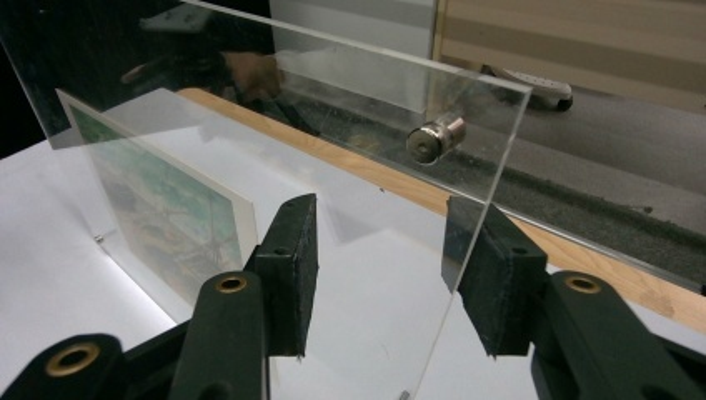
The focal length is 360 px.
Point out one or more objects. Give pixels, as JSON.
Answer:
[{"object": "metal bolt", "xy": [433, 140]}]

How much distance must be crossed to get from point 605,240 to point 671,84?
1.520 feet

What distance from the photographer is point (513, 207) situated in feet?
3.920

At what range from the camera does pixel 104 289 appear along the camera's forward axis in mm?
315

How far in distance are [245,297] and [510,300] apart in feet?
0.173

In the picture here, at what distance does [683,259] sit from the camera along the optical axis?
1.021 m

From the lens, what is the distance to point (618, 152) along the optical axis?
4.480 ft

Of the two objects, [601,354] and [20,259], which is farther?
[20,259]

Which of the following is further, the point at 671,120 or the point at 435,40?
the point at 671,120

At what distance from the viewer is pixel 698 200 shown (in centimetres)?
117.4

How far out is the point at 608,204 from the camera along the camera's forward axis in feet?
3.879

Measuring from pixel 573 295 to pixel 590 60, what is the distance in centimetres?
127.1

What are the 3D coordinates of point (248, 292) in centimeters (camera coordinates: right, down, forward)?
(-1.9, 1.7, 6.6)

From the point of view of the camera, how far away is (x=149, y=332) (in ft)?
0.931

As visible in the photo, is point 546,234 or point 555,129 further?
point 555,129

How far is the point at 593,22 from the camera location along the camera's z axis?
1.004m

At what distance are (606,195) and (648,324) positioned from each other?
1.134 metres

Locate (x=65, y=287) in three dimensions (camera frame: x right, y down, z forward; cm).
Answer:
(-25.4, 7.8, 31.9)
